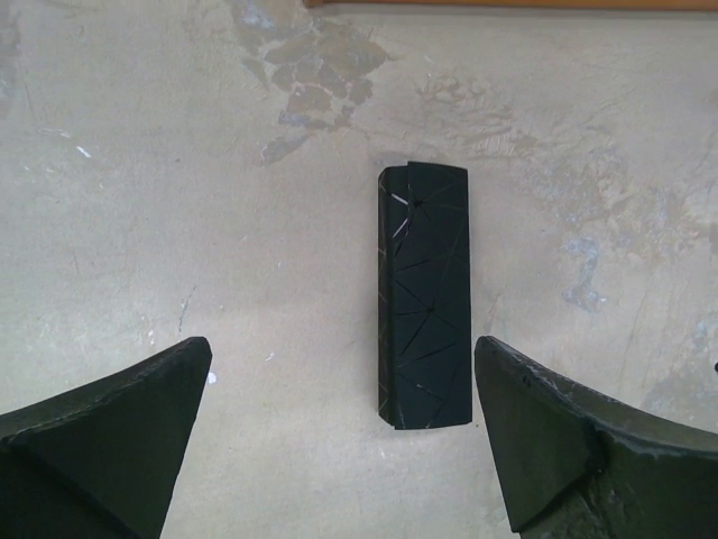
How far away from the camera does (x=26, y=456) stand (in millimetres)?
66

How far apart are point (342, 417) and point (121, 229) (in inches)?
7.13

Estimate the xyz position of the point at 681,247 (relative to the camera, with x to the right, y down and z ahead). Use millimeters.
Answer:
(257, -21, 349)

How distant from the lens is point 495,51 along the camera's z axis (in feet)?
1.06

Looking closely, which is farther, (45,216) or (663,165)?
(663,165)

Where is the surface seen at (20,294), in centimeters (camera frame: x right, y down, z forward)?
(-19.9, 1.2, 25.0)

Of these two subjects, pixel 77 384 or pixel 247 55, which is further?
pixel 247 55

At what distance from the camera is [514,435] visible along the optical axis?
11.0 centimetres

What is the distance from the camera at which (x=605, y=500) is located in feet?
0.23

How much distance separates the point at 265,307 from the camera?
27.9 cm

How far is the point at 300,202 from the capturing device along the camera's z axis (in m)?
0.29

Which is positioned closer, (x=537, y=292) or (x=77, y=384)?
(x=77, y=384)

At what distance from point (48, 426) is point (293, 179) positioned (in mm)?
231

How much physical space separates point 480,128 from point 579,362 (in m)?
0.19

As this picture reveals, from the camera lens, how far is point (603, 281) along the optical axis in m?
0.33

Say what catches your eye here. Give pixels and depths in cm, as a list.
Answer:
- case (423, 298): 26.1 cm

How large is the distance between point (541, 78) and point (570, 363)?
0.22m

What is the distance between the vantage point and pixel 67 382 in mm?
253
